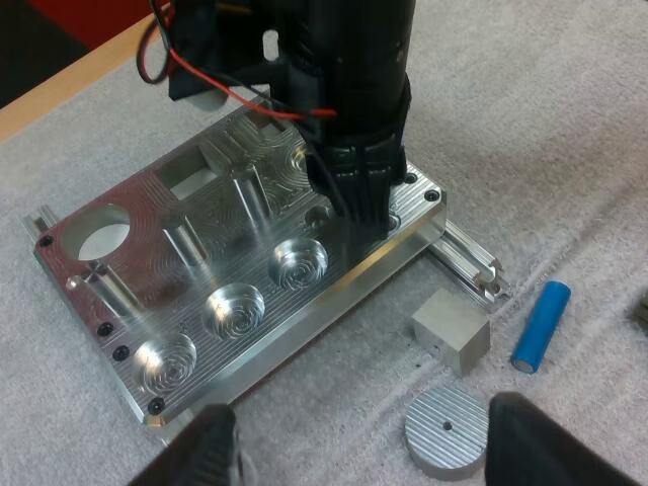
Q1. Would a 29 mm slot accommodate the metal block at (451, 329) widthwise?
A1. No.

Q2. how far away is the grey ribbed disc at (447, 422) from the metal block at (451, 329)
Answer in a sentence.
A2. Taking depth into account, the metal block at (451, 329) and the grey ribbed disc at (447, 422) are 57 mm apart.

